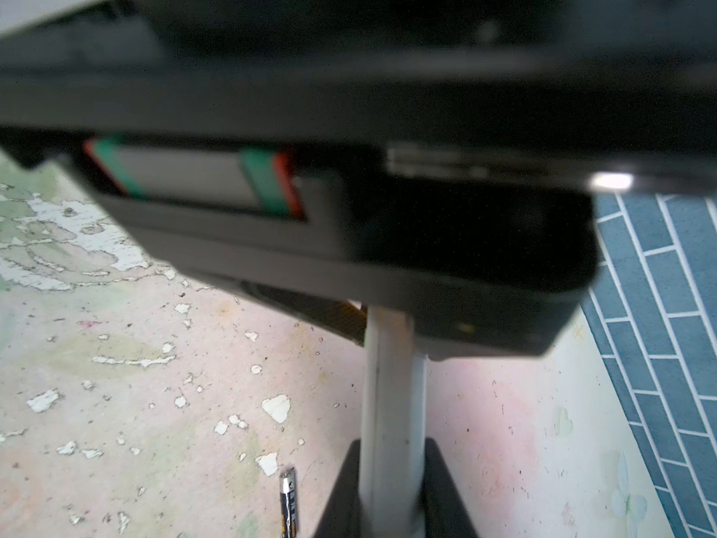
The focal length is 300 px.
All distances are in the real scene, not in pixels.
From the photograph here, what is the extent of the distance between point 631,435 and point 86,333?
70.5 centimetres

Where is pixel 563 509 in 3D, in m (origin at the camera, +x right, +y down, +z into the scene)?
(0.259, 0.284, 0.346)

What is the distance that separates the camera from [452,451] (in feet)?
0.961

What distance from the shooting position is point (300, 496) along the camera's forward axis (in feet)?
0.745

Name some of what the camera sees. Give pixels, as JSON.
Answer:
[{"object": "slim grey-white remote control", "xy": [391, 381]}]

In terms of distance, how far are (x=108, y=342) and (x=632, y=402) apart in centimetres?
70.3

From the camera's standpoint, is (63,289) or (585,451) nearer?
(63,289)

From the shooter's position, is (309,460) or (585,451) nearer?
(309,460)

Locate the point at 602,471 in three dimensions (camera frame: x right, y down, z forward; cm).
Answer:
(35.7, 27.7, 39.7)

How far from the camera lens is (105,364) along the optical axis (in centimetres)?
20.0

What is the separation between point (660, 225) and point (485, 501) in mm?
401

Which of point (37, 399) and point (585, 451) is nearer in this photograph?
point (37, 399)

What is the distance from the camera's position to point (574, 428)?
0.388m

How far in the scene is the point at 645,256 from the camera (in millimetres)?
395

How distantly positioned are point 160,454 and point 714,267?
23.64 inches

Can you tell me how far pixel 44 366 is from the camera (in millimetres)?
189

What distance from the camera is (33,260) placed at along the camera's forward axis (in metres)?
0.199

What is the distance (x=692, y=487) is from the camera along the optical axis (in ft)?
1.414
